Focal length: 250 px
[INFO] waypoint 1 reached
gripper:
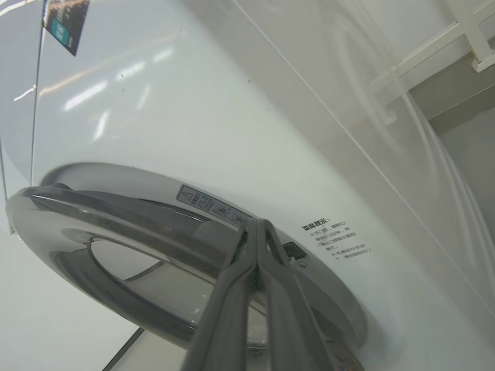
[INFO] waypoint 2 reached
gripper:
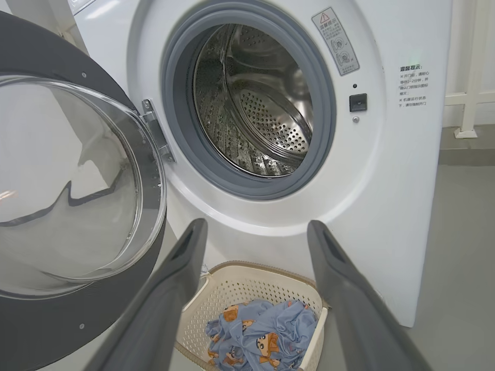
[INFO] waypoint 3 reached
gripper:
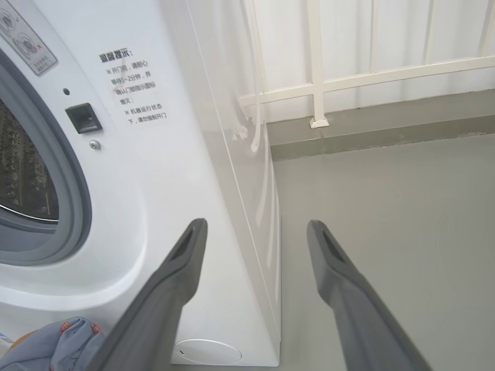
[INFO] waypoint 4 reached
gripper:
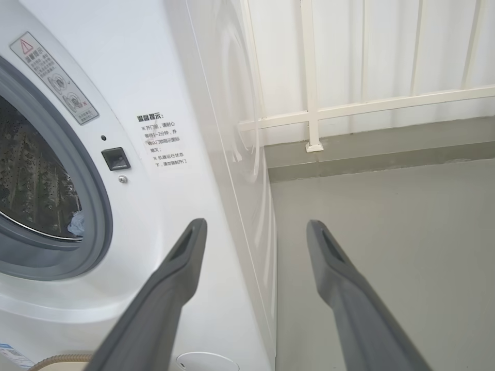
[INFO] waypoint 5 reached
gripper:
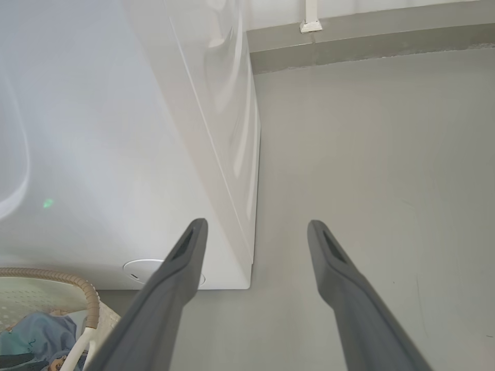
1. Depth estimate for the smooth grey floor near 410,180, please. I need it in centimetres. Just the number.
46.1
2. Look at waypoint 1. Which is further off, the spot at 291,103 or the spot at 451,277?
spot at 451,277
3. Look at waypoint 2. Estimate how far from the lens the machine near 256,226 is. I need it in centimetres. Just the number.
54.4
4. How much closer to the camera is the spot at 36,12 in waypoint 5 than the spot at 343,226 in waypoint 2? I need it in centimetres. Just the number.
31.4
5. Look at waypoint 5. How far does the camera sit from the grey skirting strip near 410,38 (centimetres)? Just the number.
75.0
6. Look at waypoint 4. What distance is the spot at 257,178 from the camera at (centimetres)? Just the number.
46.6
